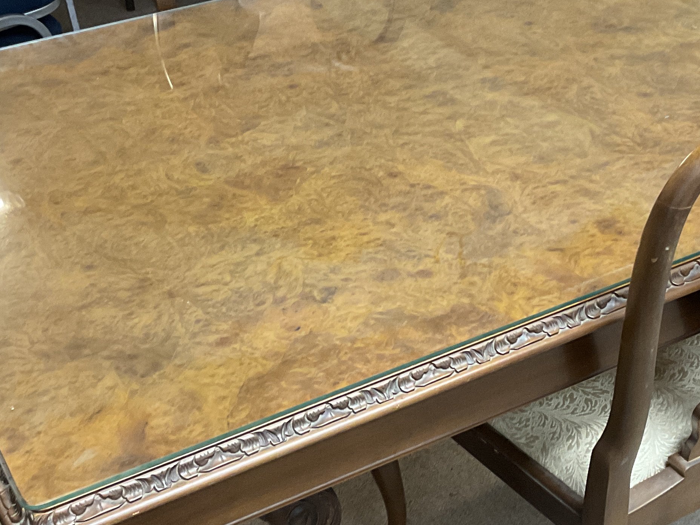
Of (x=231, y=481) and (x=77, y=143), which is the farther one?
(x=77, y=143)

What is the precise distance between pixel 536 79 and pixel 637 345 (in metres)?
0.55

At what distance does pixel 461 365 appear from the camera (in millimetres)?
1069

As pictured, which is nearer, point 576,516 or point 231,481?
point 231,481

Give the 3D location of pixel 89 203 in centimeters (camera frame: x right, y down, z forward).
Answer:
(-30, -7, 130)

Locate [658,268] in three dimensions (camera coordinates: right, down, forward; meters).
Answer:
(0.28, 0.01, 1.02)

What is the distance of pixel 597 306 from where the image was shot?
113 centimetres

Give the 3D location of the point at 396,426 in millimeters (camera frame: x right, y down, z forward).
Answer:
(46, 164, 1116)

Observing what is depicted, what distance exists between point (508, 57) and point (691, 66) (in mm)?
252

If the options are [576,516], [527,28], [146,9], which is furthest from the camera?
[146,9]

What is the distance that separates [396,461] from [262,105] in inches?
20.2

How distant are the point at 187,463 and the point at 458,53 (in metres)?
0.84

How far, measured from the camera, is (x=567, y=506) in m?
1.32

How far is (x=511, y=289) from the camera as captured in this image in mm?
1136

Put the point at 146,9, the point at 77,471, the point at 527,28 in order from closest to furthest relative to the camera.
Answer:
the point at 77,471 < the point at 527,28 < the point at 146,9

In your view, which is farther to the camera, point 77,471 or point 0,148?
point 0,148

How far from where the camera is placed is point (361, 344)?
1.08 metres

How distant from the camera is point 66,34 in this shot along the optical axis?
1.65 meters

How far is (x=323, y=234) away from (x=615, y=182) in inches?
13.7

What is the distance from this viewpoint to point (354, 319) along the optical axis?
3.64 ft

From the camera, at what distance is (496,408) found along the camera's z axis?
118 cm

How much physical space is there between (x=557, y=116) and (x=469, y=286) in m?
0.39

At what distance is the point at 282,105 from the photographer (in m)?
1.48
